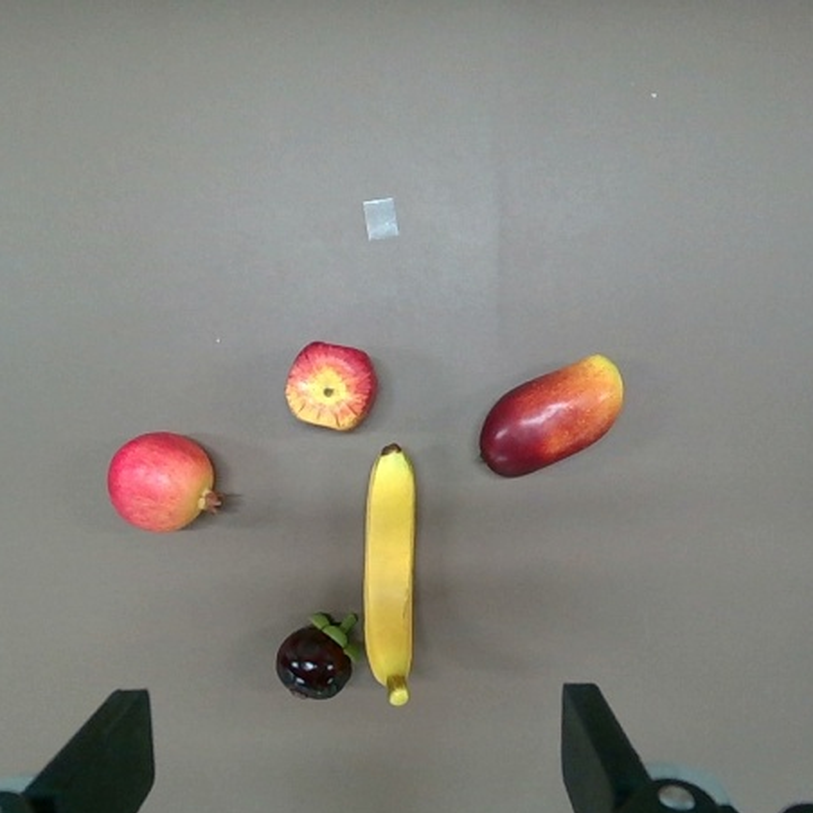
In the image, does the apple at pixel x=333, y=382 appear up or down from the banana?
[A] up [B] down
A

Is a finger opening of 1.8 centimeters wide enough for the banana?
[A] No [B] Yes
A

Is the apple over 8 centimeters across?
[A] No [B] Yes
A

